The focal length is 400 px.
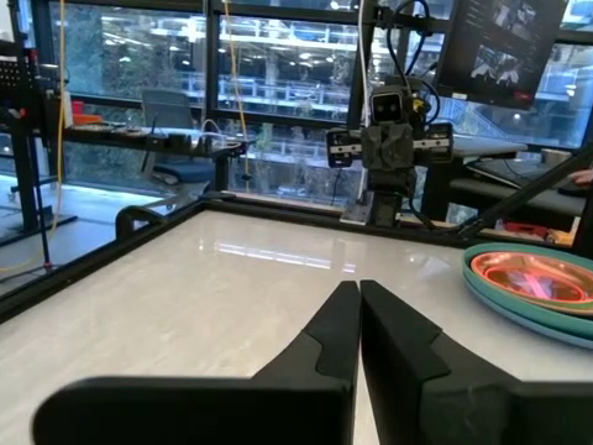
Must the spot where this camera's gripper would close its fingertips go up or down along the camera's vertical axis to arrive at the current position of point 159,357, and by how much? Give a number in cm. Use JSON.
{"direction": "down", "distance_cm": 10.5}

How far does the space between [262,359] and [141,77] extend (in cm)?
354.2

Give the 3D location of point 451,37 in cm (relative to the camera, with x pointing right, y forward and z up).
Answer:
(36.8, 93.0, 43.8)

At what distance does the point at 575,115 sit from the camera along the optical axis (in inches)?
115.05

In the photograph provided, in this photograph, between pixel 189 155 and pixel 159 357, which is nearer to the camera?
pixel 159 357

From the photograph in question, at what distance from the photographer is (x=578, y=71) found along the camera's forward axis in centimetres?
283.7

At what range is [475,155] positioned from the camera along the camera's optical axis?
1072 millimetres

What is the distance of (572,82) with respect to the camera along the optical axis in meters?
2.865

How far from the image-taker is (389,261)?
63.0 cm

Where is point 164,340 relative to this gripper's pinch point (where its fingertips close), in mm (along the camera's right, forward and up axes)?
(-145, 289, -96)

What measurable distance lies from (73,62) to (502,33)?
11.497 ft

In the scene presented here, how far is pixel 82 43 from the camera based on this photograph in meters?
3.399

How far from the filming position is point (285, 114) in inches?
127.66

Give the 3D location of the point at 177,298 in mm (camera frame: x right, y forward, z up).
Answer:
(-139, 474, -89)

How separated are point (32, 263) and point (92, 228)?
2.023 feet

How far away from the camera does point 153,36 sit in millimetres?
3314

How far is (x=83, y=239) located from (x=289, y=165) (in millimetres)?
1538

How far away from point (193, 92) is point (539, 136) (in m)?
2.800

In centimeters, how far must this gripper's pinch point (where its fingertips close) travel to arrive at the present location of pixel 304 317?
36.1

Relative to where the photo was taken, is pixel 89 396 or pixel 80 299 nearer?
pixel 89 396

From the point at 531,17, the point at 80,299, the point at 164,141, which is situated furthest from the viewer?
the point at 164,141

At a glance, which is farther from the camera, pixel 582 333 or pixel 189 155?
pixel 189 155

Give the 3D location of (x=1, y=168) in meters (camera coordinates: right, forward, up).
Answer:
(-2.576, 3.619, 0.469)

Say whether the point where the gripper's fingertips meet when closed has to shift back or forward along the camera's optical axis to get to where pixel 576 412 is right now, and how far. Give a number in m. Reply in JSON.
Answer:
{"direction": "back", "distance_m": 0.075}

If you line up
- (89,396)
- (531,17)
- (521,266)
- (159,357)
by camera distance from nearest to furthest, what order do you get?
1. (89,396)
2. (159,357)
3. (521,266)
4. (531,17)

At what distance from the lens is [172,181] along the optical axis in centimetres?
301.0

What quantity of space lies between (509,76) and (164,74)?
9.653 ft
